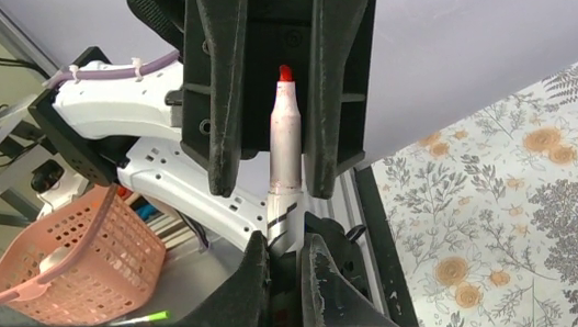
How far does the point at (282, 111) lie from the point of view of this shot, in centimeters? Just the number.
12.4
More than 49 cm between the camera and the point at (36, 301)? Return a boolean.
True
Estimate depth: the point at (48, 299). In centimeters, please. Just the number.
78.7
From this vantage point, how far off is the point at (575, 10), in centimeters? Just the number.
69.1
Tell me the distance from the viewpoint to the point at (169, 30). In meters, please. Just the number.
0.290
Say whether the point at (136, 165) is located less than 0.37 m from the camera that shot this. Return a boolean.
False
